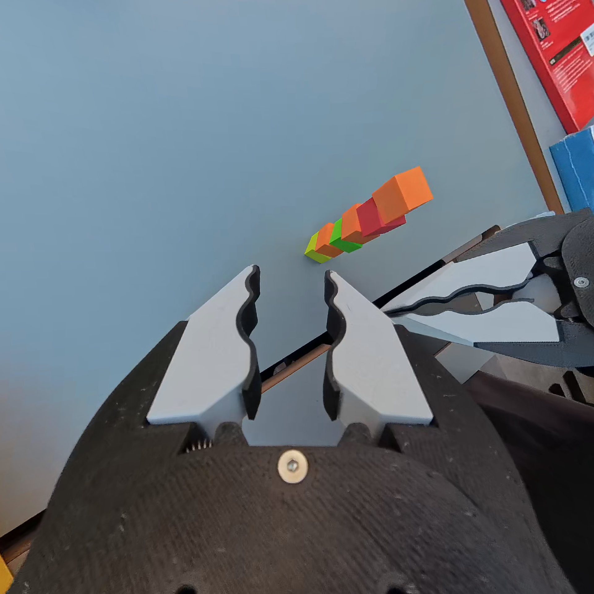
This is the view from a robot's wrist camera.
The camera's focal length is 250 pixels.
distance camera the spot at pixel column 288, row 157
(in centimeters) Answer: around 30.8 cm
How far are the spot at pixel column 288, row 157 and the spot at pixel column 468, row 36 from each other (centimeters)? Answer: around 45.2 cm
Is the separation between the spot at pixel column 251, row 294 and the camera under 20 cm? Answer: yes
